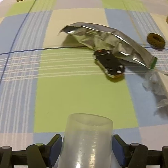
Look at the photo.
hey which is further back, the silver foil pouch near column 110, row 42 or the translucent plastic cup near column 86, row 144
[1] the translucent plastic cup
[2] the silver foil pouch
[2] the silver foil pouch

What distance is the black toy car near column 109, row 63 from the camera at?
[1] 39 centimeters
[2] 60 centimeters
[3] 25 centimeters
[3] 25 centimeters

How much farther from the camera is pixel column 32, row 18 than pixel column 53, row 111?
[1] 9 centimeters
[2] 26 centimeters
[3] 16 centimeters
[3] 16 centimeters

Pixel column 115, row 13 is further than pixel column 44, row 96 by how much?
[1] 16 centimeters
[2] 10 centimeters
[1] 16 centimeters

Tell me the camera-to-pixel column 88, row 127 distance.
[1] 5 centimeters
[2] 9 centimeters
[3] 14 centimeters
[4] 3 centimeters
[3] 14 centimeters

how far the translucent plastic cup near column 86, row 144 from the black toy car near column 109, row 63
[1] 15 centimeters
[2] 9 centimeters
[1] 15 centimeters

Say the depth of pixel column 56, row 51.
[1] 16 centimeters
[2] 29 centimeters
[2] 29 centimeters

